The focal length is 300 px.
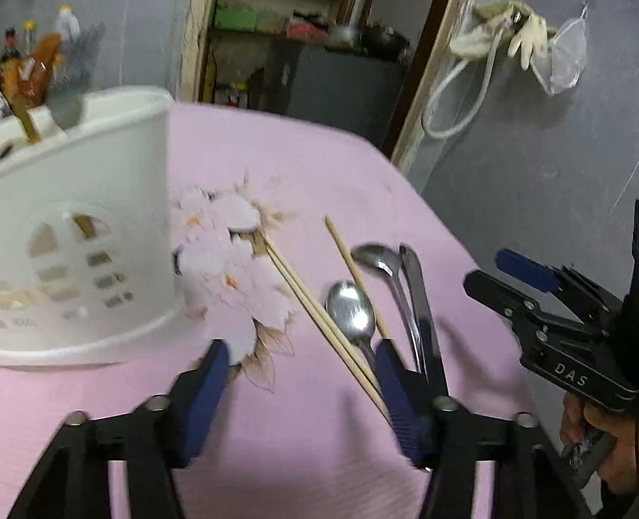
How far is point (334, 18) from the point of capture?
57.41 inches

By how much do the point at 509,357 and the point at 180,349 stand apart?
0.253 metres

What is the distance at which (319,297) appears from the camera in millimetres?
209

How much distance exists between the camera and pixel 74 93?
0.083m

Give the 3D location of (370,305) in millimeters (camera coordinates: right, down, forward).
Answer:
(37, 33, 206)

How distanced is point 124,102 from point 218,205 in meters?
0.153

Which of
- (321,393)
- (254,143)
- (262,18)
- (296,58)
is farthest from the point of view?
(262,18)

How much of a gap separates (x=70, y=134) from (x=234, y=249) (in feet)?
0.534

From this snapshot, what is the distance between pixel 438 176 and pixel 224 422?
1.032 m

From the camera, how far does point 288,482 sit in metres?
0.113

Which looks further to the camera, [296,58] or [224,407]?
[296,58]

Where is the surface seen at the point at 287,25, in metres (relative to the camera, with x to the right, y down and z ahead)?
(-0.164, -1.445, 1.386)

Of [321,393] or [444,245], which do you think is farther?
[444,245]

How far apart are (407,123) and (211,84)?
1193mm

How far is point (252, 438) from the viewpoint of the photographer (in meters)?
0.126

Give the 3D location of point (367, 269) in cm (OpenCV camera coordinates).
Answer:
(4.0, 0.8, 24.2)

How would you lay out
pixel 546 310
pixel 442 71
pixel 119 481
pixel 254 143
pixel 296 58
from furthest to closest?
1. pixel 296 58
2. pixel 442 71
3. pixel 546 310
4. pixel 254 143
5. pixel 119 481

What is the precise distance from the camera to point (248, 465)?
114 millimetres

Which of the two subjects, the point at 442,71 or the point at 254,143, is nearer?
the point at 254,143

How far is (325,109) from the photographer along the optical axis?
43.86 inches

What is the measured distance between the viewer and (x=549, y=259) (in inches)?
22.44

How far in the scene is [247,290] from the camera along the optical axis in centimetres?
19.4

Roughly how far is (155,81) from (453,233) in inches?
39.10
